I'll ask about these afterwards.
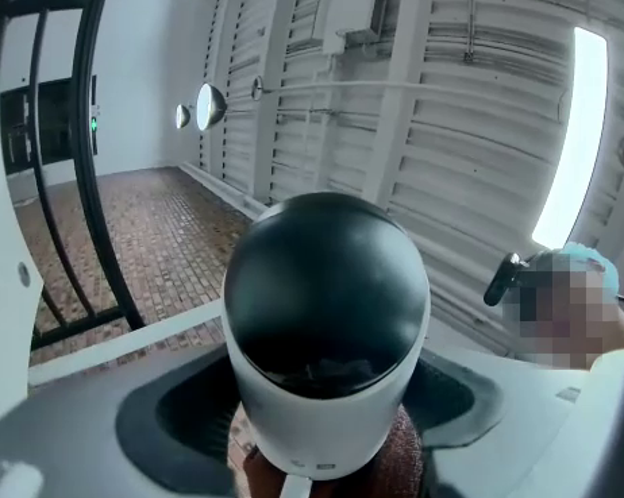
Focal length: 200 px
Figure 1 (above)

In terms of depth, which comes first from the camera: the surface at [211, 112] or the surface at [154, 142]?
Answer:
surface at [211, 112]
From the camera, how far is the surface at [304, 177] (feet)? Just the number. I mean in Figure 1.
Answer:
8.4
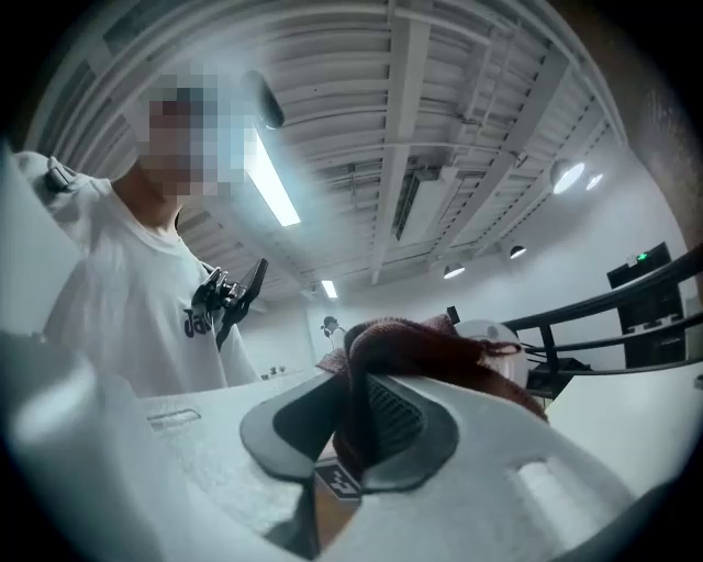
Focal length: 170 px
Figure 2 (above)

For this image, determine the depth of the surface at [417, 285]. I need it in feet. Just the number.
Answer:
16.1
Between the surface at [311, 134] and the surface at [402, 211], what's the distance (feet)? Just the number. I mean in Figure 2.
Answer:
5.9
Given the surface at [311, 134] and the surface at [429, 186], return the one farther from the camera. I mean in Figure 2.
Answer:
surface at [429, 186]
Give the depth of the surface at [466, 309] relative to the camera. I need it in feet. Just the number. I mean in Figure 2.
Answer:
14.6
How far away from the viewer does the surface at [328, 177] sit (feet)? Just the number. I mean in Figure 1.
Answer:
7.5
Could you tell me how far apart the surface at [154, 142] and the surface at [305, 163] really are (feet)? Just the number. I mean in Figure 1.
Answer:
14.4
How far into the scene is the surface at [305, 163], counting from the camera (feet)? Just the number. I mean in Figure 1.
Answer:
8.2
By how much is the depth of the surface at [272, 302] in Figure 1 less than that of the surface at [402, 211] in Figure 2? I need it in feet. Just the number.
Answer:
8.2
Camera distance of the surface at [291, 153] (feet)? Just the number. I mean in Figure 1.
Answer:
8.7
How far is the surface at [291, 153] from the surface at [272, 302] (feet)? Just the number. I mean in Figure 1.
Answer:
9.5
